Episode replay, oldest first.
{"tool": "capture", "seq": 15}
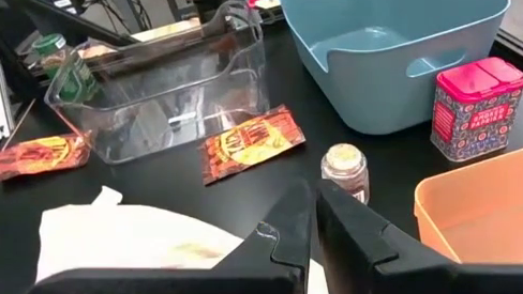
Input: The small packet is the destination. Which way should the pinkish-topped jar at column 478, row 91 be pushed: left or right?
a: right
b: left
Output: b
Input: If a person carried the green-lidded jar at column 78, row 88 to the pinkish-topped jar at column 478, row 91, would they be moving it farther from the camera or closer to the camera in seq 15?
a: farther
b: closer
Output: b
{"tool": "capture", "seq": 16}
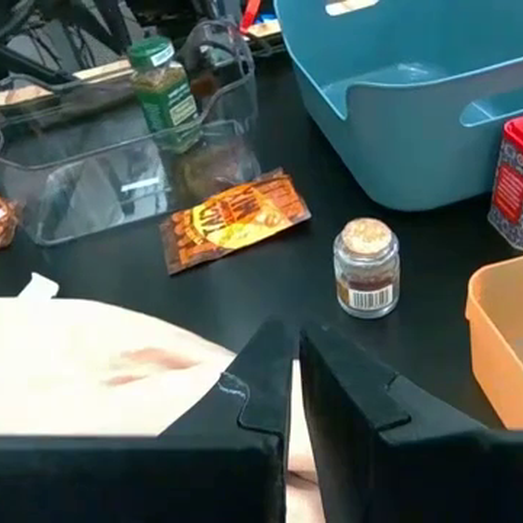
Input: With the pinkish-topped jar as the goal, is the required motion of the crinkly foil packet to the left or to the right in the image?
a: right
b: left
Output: a
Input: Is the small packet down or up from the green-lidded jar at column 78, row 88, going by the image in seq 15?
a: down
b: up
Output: a
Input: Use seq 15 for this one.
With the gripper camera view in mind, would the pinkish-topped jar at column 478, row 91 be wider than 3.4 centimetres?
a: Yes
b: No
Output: a
